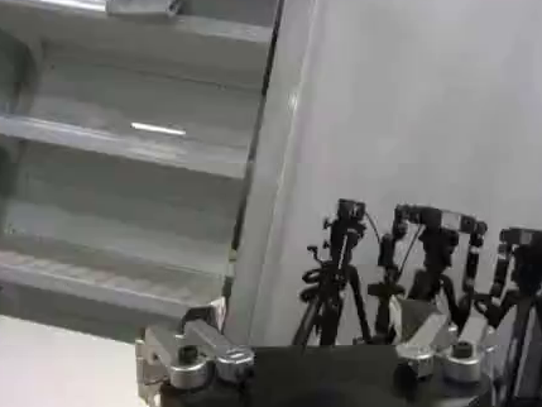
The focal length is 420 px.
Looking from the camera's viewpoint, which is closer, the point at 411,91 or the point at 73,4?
the point at 73,4

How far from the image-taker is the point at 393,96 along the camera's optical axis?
1.529 metres

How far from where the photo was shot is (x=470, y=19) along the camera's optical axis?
1.494 m

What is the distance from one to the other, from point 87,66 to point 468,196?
1427 millimetres

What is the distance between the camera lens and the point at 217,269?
4.538 feet

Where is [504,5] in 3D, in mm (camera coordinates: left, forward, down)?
(-850, 1479, -718)

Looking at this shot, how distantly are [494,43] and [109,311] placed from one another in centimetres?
163.9

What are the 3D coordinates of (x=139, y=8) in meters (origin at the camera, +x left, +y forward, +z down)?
(0.319, 1.066, -0.476)

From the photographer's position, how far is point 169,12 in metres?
1.051

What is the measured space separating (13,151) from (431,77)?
58.61 inches

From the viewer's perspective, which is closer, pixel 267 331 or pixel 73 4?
pixel 73 4

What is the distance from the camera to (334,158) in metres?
1.550

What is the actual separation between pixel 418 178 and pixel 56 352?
1.317m

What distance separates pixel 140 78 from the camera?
1.482 meters

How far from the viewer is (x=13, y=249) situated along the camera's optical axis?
126.4cm

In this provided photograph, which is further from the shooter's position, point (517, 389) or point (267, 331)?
point (267, 331)

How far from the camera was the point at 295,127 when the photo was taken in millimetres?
1566

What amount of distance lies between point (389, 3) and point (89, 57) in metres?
1.083

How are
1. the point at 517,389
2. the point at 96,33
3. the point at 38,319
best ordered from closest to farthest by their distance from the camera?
the point at 517,389 < the point at 96,33 < the point at 38,319

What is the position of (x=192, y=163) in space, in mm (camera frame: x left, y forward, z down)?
(191, 1060, -97)

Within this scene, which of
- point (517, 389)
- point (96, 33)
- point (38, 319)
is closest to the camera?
point (517, 389)

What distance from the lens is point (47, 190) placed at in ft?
4.853

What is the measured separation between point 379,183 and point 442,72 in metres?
0.466
